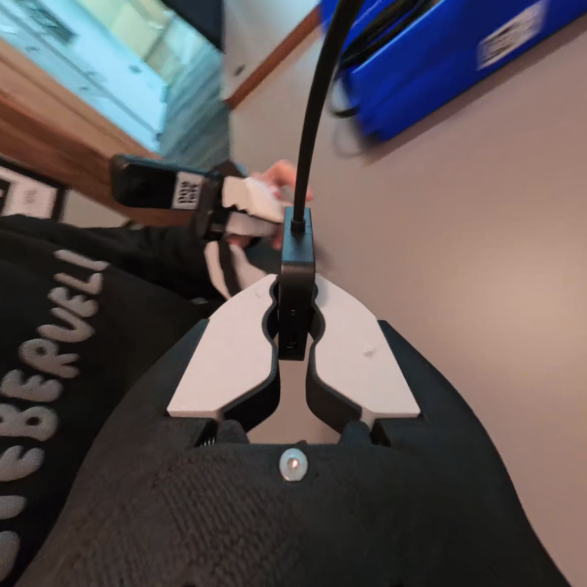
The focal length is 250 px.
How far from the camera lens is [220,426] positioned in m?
0.060

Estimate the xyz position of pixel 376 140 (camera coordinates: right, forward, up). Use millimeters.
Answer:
(112, 335, 208)

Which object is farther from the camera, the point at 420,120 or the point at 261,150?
the point at 261,150

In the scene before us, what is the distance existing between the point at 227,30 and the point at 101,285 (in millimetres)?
1002

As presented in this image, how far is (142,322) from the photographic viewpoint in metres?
0.352

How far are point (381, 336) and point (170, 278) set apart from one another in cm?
42.2

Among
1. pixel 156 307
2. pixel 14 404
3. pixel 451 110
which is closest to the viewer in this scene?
pixel 14 404

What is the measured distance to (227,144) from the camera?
2296 millimetres

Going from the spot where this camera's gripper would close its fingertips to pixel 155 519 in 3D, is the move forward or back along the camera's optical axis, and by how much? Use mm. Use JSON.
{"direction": "back", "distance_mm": 102}

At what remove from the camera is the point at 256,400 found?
6.9 cm

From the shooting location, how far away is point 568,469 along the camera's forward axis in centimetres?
16.0

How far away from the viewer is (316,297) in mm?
108

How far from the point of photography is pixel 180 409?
6.4 cm

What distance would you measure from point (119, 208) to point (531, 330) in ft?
3.255

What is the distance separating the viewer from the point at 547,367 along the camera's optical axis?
0.179m

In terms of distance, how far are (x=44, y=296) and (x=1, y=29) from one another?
429.3 cm

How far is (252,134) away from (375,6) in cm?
28.7

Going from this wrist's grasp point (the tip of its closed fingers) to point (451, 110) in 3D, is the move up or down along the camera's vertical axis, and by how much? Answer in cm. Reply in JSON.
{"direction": "up", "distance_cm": 20.4}

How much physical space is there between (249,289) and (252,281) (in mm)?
147

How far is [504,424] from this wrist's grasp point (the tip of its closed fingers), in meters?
0.192

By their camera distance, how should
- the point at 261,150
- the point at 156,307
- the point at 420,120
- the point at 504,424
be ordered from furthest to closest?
the point at 261,150
the point at 156,307
the point at 420,120
the point at 504,424

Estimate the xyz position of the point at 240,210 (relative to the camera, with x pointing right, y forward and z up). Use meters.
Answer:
(-0.044, 0.205, 0.069)

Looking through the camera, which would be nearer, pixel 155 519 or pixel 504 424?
pixel 155 519

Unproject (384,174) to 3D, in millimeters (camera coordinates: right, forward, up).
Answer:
(115, 309, 149)

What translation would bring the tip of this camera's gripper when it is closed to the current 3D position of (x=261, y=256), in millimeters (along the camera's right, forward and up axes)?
(-53, 255, 51)

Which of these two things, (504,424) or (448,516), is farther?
(504,424)

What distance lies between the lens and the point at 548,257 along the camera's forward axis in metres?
0.197
